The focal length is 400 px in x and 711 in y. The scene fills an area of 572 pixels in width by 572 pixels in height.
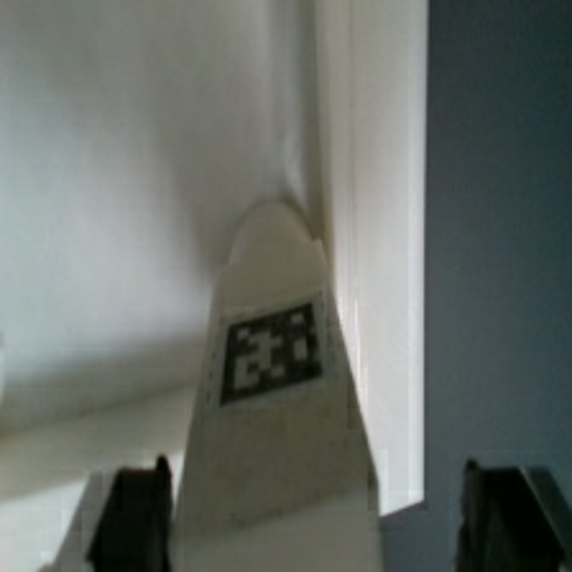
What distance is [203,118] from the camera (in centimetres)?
13.5

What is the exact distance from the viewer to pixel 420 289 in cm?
12.2

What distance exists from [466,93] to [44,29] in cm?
13.9

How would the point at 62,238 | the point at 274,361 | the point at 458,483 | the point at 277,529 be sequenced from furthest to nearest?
the point at 458,483 → the point at 62,238 → the point at 274,361 → the point at 277,529

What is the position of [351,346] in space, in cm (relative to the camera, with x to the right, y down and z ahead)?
(1.9, 1.1, 12.5)

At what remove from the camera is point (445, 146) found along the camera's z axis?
0.145m

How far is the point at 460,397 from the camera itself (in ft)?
0.545

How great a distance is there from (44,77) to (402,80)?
0.362ft

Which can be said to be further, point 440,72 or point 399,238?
point 440,72

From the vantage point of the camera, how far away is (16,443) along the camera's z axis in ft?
0.478

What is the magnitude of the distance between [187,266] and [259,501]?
9.1 centimetres

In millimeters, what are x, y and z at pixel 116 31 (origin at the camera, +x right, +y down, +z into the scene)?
(-55, -44, 128)

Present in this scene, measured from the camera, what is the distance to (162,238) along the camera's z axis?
142mm

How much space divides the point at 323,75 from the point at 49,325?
108 mm

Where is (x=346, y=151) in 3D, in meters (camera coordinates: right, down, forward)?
(0.016, -0.020, 0.113)

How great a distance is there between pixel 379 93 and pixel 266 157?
4.3 cm

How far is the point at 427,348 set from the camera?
0.527 feet

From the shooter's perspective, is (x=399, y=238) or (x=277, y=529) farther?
(x=399, y=238)

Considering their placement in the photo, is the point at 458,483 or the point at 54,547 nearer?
the point at 54,547

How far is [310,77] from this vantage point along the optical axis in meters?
0.134

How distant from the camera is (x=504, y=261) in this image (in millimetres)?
156

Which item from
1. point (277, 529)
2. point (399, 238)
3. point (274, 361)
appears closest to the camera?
point (277, 529)

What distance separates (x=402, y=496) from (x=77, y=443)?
0.112 metres
